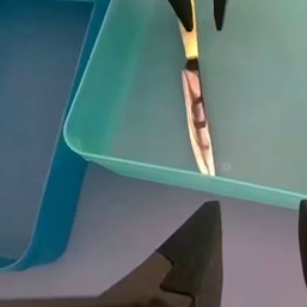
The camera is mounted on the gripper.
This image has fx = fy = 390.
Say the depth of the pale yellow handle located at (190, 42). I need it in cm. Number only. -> 32.9
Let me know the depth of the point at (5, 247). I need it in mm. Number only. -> 317
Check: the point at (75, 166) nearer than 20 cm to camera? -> No
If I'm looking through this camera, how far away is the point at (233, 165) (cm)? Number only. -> 30.2
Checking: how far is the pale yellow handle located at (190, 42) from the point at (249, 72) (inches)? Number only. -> 2.2
